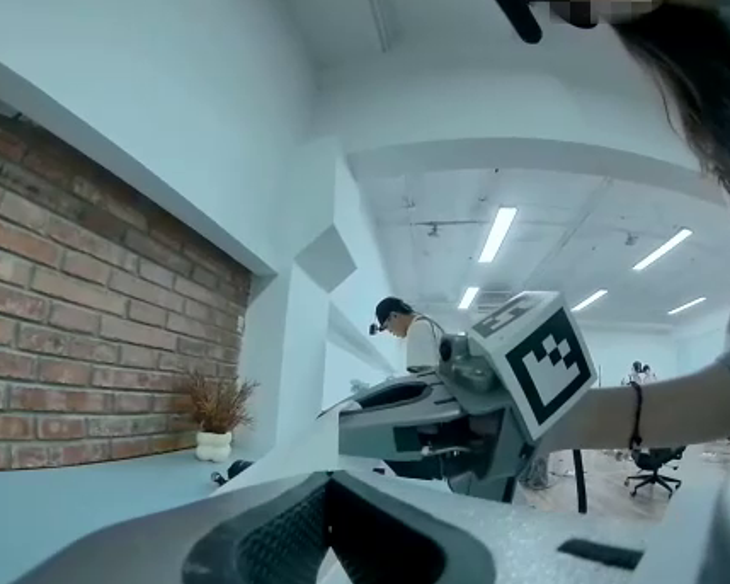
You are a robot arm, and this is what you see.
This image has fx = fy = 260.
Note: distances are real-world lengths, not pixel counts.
Now find how far point (x=484, y=242) is from point (x=416, y=450). No need to be exact.
3.7 m
Need depth of point (x=388, y=264) from the camera. No need to be exact.
4.3 m
What is the distance between the camera and point (x=320, y=201)? No need to be exact.
1.1 m
What's farther from the viewpoint: point (x=524, y=232) or point (x=455, y=179)?
point (x=524, y=232)
What distance separates point (x=484, y=242) from the camera? No need to be exact.
3.4 m
Compute the norm of the vector from point (x=320, y=201) to point (x=444, y=142). No need to be exact.
0.7 m
I'd like the distance from the camera to point (x=444, y=142). No need to be exact.
1.2 m
Point (x=524, y=232) and point (x=388, y=264): distance? No need to be exact.
2.1 m
